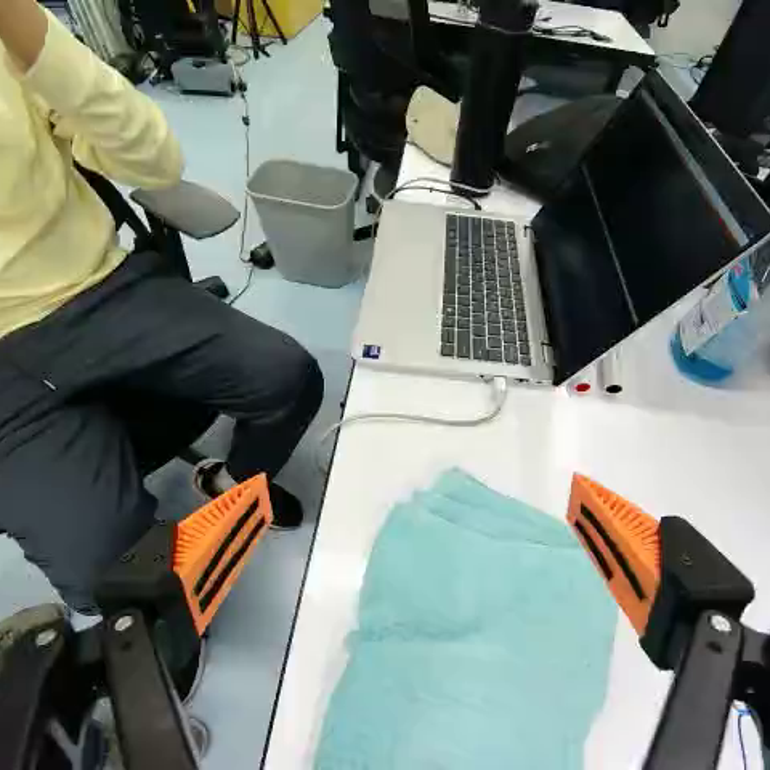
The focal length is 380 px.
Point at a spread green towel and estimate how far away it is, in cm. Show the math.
Position in the image: (472, 644)
Opposite edges: (358, 611), (608, 682)
Span in the image = sqrt((608 - 358)**2 + (682 - 611)**2) = 260 px
Real span ~ 18.0 cm
Depth = focal length * real span / span in the image = 380 * 18.0 / 260 = 26.3 cm
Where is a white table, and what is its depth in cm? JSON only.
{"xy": [685, 498], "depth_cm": 37.0}
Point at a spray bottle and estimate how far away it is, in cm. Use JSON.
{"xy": [745, 313], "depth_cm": 37.8}
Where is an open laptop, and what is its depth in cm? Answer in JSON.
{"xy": [488, 287], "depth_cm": 48.9}
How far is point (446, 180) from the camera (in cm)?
62.5
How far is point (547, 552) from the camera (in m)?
0.31
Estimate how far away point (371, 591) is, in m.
0.28
